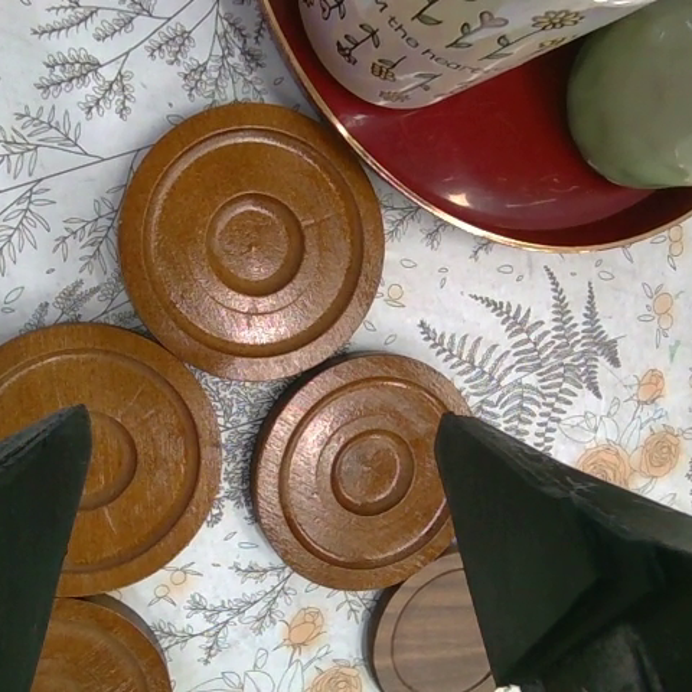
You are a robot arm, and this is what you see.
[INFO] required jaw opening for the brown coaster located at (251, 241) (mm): 107
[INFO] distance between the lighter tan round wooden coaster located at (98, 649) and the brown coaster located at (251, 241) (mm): 178
